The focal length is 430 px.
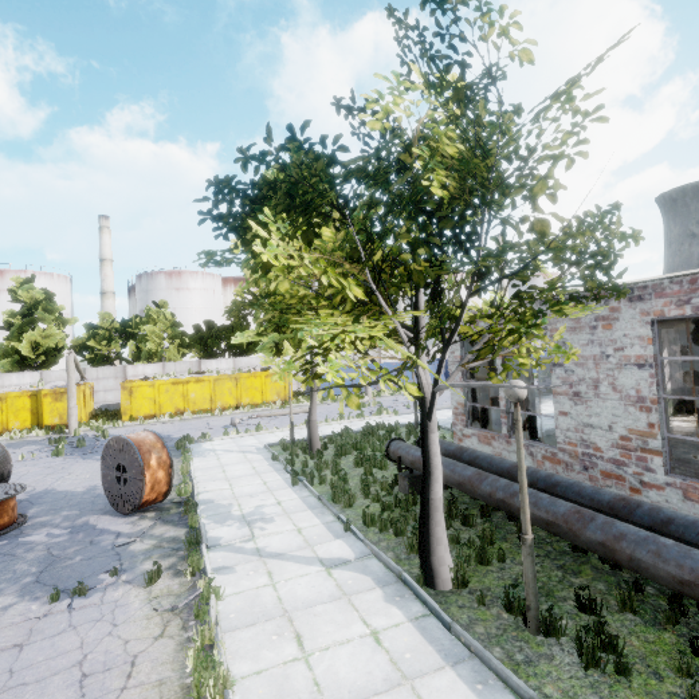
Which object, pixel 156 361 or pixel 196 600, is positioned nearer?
pixel 196 600

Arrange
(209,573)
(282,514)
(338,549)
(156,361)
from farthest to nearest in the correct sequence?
(156,361) → (282,514) → (338,549) → (209,573)

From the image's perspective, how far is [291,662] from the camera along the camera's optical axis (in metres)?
5.84

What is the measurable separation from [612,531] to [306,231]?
598 cm

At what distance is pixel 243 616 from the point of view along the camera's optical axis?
688 cm

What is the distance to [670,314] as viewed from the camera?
8350 millimetres

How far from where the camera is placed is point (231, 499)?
1229 cm

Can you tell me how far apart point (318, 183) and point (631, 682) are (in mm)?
7792

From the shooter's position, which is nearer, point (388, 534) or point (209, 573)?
point (209, 573)

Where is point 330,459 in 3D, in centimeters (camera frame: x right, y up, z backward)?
(-70, -401, -1597)

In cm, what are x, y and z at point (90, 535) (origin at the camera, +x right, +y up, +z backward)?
(-616, -441, -1037)

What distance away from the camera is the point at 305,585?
7651 millimetres

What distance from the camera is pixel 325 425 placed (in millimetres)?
22813

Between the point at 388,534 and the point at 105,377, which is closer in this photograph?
the point at 388,534

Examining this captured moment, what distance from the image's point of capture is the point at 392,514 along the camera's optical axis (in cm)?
1052

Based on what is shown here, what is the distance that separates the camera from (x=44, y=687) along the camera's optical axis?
18.6 feet

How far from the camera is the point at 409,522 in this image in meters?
9.90

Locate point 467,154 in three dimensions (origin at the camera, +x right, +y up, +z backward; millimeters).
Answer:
(1095, 1815, -3923)

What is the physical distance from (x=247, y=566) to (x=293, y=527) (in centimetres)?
178

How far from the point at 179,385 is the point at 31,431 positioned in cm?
872

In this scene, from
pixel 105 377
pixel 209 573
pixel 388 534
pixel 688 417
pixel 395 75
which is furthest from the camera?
pixel 105 377

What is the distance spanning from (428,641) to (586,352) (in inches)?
283

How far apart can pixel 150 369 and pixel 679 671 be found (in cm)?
3703
